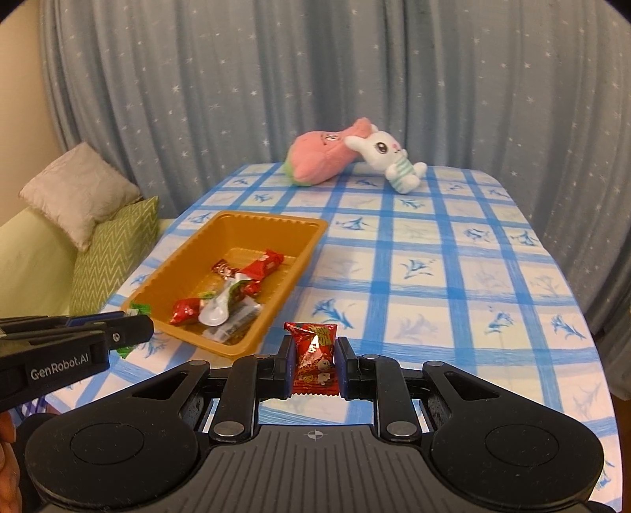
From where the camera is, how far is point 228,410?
0.064 meters

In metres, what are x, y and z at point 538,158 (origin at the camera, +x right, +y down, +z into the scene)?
(0.723, -0.371, 0.693)

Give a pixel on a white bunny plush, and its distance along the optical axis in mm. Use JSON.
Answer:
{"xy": [394, 161], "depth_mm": 613}

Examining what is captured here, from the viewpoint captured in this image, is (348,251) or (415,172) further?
(415,172)

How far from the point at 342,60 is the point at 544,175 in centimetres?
76.1

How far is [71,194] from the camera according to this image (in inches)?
32.98

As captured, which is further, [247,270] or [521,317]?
[247,270]

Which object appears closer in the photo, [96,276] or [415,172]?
[415,172]

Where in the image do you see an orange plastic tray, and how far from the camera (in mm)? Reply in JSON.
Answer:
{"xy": [165, 276], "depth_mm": 406}

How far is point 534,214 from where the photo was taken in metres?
0.824

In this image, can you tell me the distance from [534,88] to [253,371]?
101.5 cm

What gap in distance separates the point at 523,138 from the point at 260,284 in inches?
35.46

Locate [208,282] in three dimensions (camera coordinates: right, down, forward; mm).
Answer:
(-176, 15, 469)

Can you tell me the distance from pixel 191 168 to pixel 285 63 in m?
0.541

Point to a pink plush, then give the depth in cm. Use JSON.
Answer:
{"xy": [323, 158], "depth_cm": 65.2}

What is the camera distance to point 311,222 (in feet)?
1.528

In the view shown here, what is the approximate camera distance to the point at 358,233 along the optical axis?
538mm

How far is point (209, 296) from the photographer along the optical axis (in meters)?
0.413

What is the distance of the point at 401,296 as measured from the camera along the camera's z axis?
0.407 meters

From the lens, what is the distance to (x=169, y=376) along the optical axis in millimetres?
79

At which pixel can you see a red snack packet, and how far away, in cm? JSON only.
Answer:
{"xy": [316, 355], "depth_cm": 13.3}
